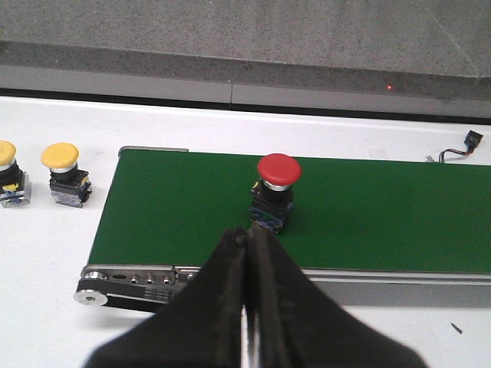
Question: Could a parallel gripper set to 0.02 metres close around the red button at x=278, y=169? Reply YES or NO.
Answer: NO

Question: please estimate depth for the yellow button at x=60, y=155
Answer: about 0.411 metres

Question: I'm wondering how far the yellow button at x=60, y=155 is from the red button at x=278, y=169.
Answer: about 0.245 metres

